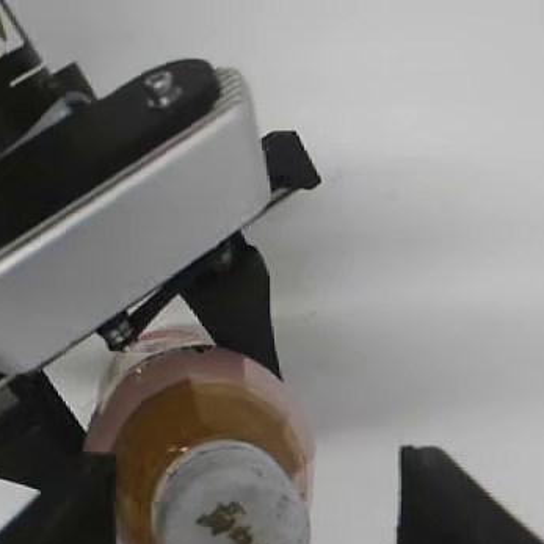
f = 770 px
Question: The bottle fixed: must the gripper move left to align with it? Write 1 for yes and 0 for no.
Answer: 1

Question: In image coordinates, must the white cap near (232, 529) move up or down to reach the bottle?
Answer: Up

